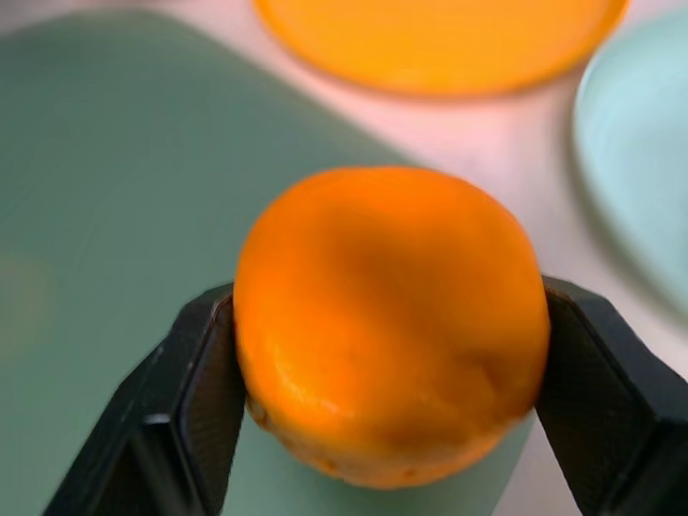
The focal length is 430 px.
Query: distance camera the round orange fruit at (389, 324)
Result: 6.7 centimeters
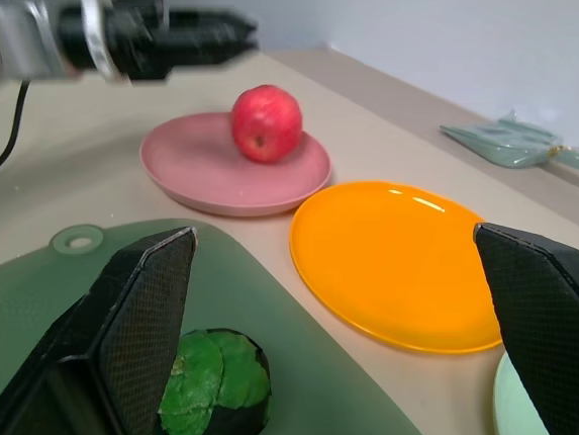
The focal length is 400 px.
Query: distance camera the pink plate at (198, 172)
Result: 40.2 centimeters
